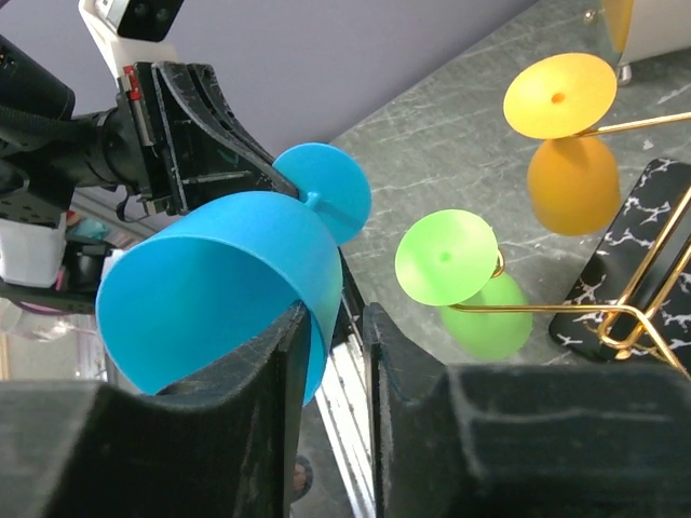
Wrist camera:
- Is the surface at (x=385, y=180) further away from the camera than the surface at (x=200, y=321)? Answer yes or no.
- yes
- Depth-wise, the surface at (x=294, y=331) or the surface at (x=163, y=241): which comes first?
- the surface at (x=294, y=331)
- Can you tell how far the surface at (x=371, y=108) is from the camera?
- 79.5 cm
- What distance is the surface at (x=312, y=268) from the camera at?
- 15.1 cm
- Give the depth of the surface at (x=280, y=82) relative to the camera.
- 68.6 cm
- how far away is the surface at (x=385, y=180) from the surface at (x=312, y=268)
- 56.6 cm
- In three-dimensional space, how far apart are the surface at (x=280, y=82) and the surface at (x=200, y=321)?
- 59.2 cm
